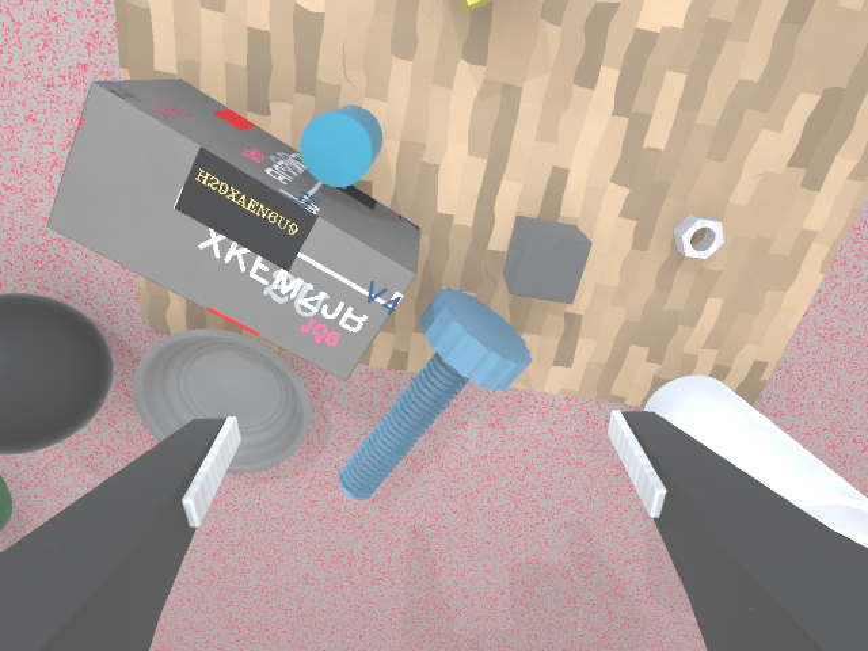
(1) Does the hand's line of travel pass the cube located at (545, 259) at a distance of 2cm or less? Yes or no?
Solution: No
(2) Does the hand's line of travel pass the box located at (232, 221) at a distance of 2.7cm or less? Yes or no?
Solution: No
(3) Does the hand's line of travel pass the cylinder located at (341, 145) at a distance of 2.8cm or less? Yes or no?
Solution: No
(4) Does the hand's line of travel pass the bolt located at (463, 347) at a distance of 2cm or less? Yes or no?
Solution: No
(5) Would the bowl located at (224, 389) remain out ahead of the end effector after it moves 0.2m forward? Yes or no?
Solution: No
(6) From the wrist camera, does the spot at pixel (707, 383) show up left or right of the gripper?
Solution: Right
